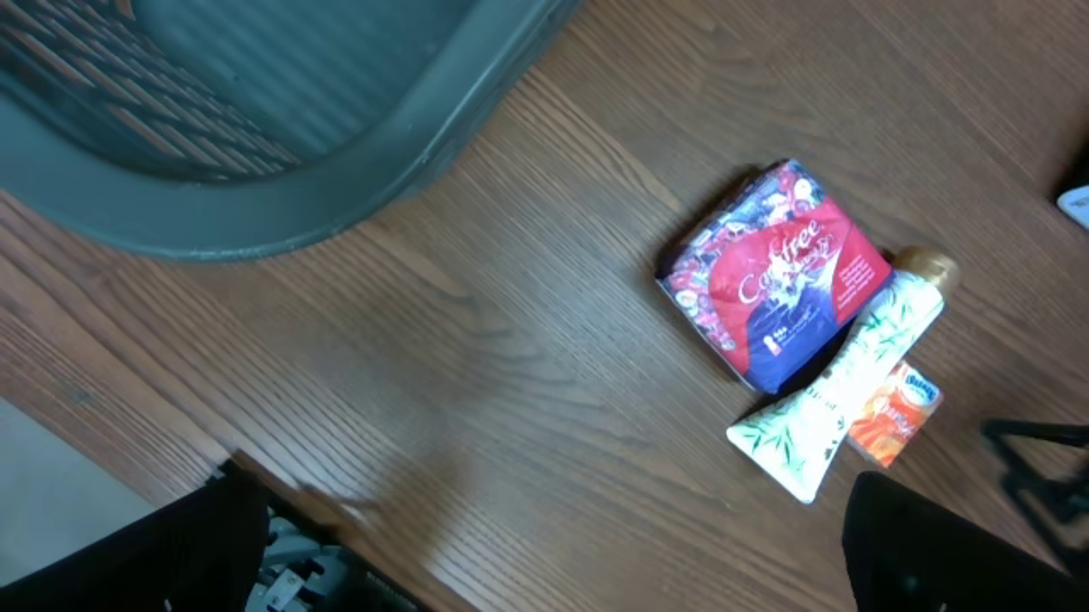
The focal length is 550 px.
The depth of the orange packet is 424 mm.
From one end to the other, the orange packet is roughly 75 mm.
The tube has a depth from the camera of 402 mm.
